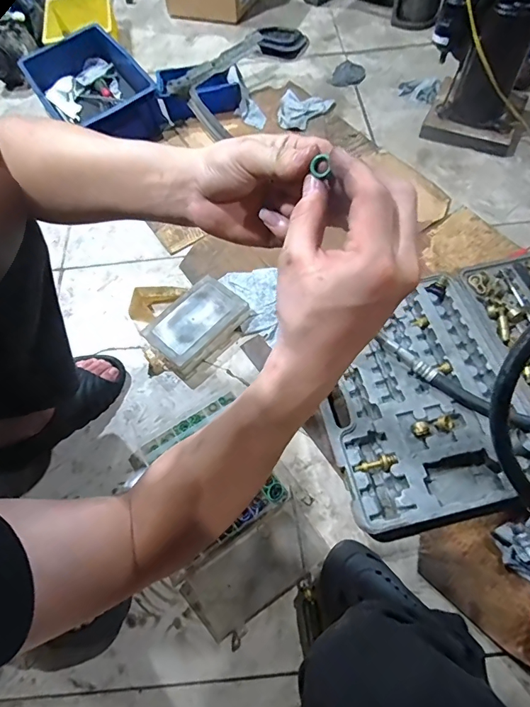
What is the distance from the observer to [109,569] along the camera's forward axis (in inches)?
13.18

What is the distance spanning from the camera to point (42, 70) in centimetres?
138.2

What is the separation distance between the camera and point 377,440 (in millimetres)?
752

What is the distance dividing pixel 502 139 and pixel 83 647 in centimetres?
142.2

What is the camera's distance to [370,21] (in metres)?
1.531

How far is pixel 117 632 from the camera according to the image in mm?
656

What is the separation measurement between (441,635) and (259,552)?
27.8 cm

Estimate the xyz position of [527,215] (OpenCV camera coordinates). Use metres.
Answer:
(0.631, -0.331, 1.033)

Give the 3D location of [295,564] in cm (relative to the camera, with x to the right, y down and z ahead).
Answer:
(4.9, 33.5, 68.1)

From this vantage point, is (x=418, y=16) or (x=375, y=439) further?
(x=418, y=16)

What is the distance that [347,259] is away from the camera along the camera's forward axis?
23.8 centimetres

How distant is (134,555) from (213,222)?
27.7 cm

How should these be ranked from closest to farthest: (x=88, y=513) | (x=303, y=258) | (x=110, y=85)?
(x=303, y=258) → (x=88, y=513) → (x=110, y=85)

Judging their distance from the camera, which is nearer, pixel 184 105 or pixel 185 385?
pixel 185 385

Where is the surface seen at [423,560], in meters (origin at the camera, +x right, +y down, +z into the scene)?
(0.249, 0.326, 0.676)

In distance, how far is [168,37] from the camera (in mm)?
1578

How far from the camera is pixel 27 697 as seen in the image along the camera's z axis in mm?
619

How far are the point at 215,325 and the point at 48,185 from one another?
0.488 meters

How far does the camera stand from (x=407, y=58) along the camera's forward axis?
139.9 centimetres

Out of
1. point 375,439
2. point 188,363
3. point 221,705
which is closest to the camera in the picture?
point 221,705

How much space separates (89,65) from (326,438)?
1419 millimetres

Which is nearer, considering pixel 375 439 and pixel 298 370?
pixel 298 370

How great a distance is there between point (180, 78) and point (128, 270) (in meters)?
0.680
